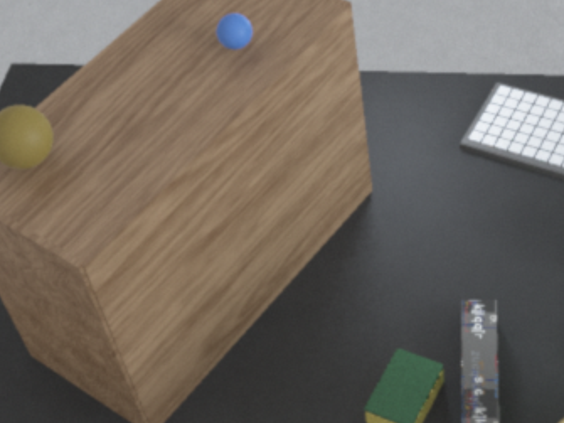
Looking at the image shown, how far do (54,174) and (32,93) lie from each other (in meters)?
0.61

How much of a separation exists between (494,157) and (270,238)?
36.3 centimetres

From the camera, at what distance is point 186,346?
1.37m

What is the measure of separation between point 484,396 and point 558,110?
486 millimetres

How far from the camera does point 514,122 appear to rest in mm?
1624

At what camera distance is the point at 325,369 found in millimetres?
1422

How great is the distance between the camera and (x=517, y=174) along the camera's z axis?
1.58 metres

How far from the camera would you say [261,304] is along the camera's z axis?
1.48m

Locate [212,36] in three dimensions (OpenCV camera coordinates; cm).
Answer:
(-7.9, -20.0, 135.9)

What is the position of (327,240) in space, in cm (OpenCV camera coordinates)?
(5.9, 3.8, 155.3)

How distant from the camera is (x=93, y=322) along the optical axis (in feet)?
4.08

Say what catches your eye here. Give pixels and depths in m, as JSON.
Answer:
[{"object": "ball", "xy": [234, 31], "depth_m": 1.309}]

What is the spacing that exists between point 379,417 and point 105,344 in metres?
0.32

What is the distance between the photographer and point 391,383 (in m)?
1.36

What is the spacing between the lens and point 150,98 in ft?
4.28
